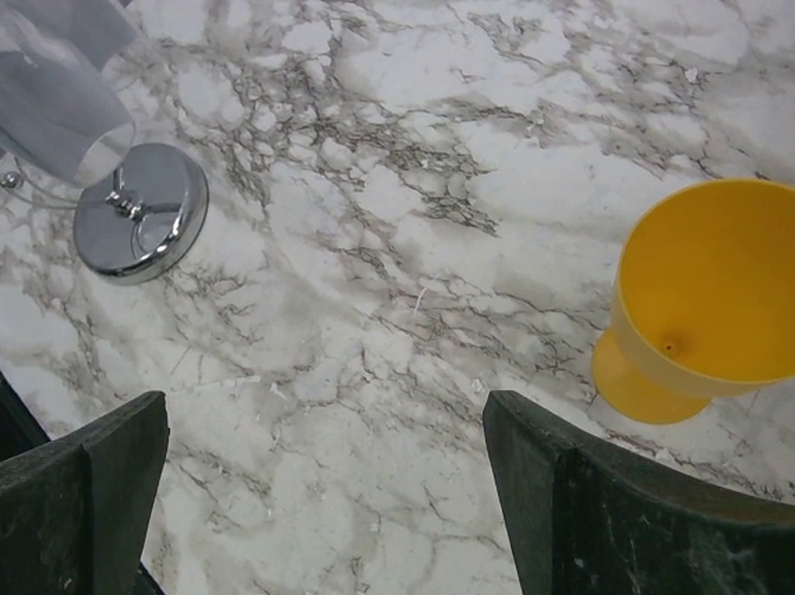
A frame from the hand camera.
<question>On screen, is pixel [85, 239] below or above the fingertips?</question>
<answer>Above.</answer>
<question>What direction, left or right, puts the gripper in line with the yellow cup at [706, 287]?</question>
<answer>Right.</answer>
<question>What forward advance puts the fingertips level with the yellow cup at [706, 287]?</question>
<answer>9.2 cm.</answer>
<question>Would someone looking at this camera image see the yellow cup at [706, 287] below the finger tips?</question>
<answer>No.</answer>
